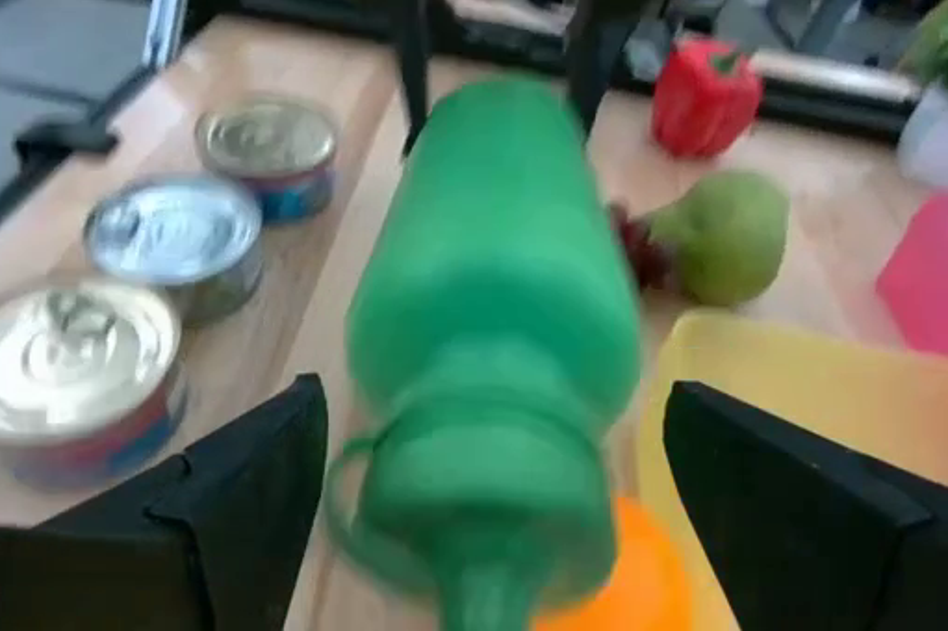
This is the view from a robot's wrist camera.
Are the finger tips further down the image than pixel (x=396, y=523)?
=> No.
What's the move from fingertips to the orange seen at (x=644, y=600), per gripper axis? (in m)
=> The fingertips need to go 0.054 metres to the right, 0.097 metres down and 0.045 metres forward.
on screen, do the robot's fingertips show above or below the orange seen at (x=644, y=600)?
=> The robot's fingertips appear above the orange seen at (x=644, y=600) in the image.
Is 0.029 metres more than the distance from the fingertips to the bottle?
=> Yes
